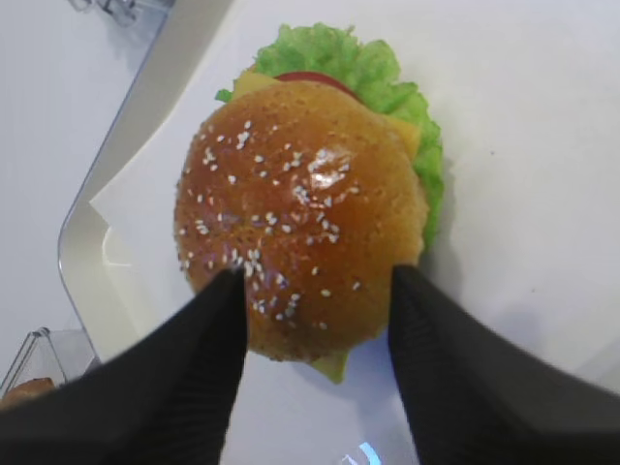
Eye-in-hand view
**Which has the larger distance to the camera, the spot at pixel (455, 79) or the spot at pixel (1, 323)?**
The spot at pixel (1, 323)

**Compare the spot at pixel (495, 403) with the spot at pixel (512, 116): which one is closer to the camera?**
The spot at pixel (495, 403)

**The spot at pixel (335, 257) and the spot at pixel (573, 323): how much farther off is the second one? In inches, please.**
1.1 inches

**At what distance from the camera does the spot at pixel (466, 245) appear? In inches, please.**
7.0 inches

**Between the spot at pixel (455, 79) and the spot at pixel (335, 257), what's the distance? In inches, please.**
3.8 inches

**Can you estimate how far the spot at pixel (512, 116) is from the spot at pixel (573, 323)? In inches, please.**
2.9 inches

